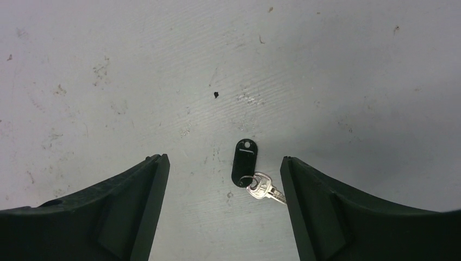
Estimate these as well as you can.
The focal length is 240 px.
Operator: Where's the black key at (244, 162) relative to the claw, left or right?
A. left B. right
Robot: B.
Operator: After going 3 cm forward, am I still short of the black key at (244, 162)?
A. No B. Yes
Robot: B.
